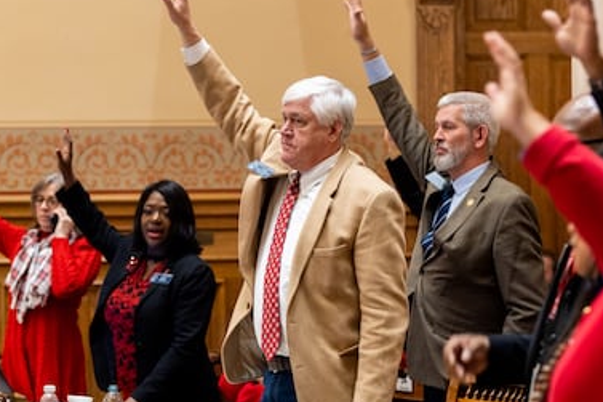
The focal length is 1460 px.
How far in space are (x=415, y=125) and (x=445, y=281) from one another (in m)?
0.79

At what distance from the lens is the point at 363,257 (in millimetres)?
4092

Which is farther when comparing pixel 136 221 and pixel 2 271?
pixel 2 271

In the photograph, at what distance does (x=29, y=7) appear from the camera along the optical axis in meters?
7.19

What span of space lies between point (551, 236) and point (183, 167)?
6.41 feet

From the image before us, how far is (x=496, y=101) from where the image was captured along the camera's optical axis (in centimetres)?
212

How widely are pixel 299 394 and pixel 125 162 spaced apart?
11.1 feet

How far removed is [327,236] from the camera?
4.11 m

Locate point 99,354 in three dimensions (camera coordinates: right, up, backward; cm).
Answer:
(-77, -59, -559)

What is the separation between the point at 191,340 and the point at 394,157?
113cm

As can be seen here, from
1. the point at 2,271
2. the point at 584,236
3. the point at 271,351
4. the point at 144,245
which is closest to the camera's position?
the point at 584,236

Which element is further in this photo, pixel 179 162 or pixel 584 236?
pixel 179 162

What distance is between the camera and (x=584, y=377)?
2.18 metres

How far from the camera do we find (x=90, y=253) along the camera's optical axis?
19.6 feet

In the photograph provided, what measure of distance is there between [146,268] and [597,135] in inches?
112

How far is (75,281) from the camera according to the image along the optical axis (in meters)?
5.85

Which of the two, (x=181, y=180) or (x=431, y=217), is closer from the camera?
(x=431, y=217)

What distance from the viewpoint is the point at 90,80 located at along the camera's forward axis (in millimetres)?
7238

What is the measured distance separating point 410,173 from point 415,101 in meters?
1.90

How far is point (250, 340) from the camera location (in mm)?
4321

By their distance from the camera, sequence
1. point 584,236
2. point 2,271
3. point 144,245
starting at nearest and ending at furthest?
1. point 584,236
2. point 144,245
3. point 2,271

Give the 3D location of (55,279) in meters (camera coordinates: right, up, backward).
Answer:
(-0.99, -0.31, -5.86)

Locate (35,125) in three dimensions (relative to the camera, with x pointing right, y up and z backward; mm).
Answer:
(-1297, 367, -7159)
